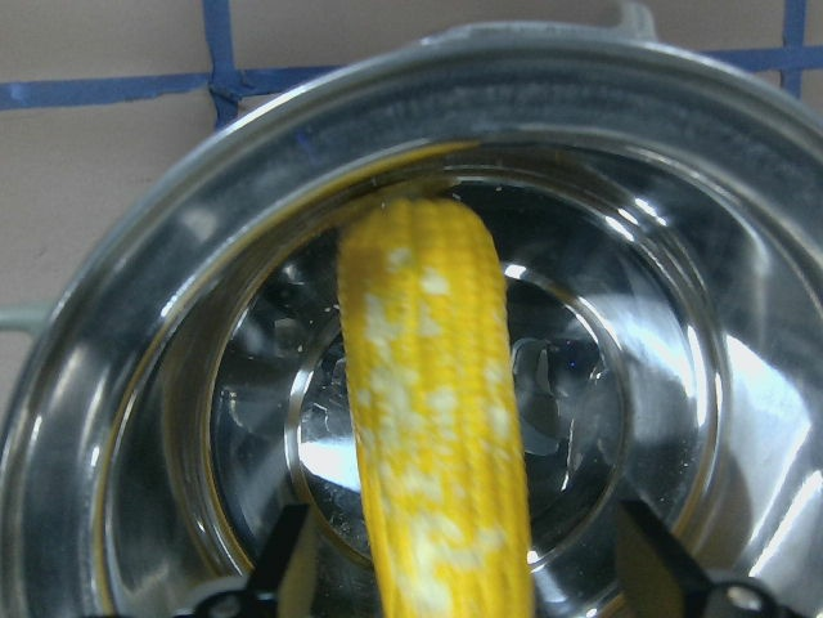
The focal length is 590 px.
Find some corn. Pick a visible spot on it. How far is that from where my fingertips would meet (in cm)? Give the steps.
Where the fingertips would meet: at (461, 524), depth ~ 16.0 cm
Corn: at (421, 286), depth ~ 16.5 cm
Ahead = object depth - fingertip depth = 16.5 - 16.0 = 0.5 cm
Right of the fingertips ~ -1.1 cm
Down from the fingertips ~ -6.4 cm
Distance = sqrt(ahead**2 + right**2 + down**2) = sqrt(0.5**2 + (-1.1)**2 + (-6.4)**2) = 6.5 cm
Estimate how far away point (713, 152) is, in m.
0.139
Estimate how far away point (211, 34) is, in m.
0.231
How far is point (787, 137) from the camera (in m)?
0.136
